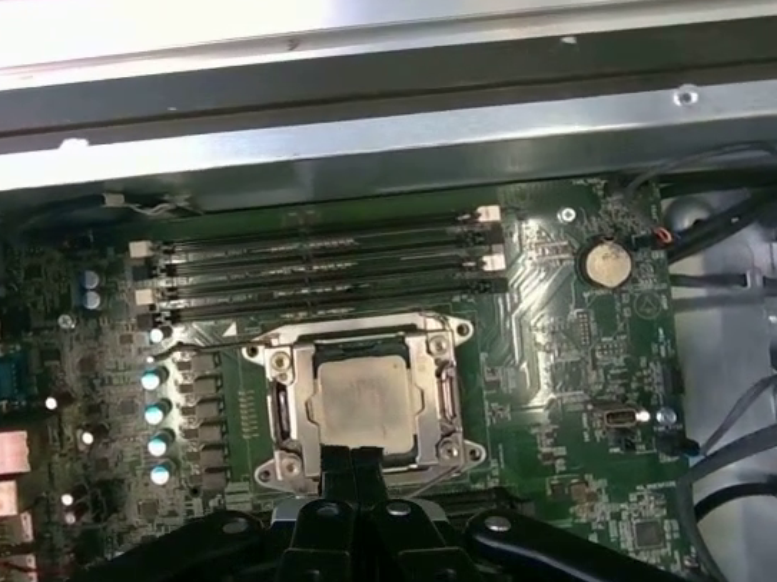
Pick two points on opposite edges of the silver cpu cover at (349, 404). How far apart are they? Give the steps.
Actual size ≈ 8.3 cm
Opposite edges: (269, 412), (458, 395)
Size in pixels = √((458 - 269)² + (412 - 395)²) = 190 px
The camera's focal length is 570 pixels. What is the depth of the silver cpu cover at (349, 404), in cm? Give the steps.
Depth = focal length · actual size / size in pixels = 570 · 8.3 / 190 = 24.9 cm
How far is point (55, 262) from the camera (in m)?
0.25
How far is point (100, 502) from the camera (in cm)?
25.0
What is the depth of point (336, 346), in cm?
24.9
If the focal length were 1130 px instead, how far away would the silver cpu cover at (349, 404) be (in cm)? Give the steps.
Depth = focal length · actual size / size in pixels = 1130 · 8.3 / 190 = 49.4 cm
